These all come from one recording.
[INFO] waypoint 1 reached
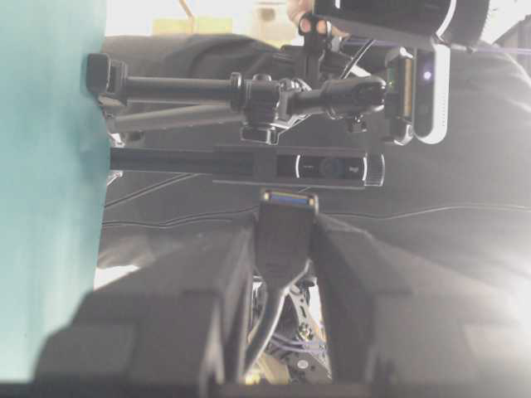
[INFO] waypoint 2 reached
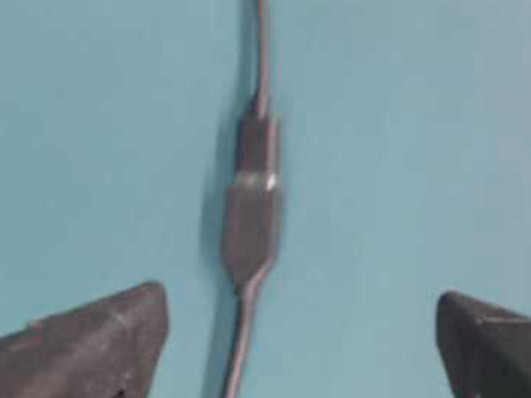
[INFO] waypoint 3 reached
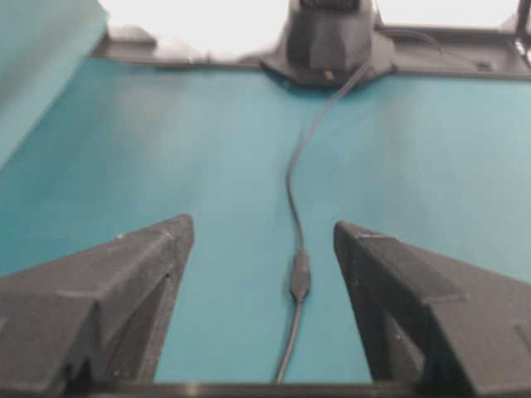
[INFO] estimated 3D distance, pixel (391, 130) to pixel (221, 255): 244 millimeters
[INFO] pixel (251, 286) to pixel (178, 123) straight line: 227 millimeters
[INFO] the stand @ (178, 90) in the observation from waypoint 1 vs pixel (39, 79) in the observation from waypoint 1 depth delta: 138 millimeters
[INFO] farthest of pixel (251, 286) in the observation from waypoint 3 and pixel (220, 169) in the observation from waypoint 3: Pixel (220, 169) in the observation from waypoint 3
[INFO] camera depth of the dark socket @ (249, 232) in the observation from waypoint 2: 315 millimeters
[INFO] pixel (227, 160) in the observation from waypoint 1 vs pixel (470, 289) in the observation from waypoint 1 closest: Pixel (470, 289) in the observation from waypoint 1
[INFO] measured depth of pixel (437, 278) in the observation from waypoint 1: 90 millimeters
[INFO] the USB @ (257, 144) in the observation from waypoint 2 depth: 314 millimeters
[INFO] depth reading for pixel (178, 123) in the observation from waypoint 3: 570 millimeters
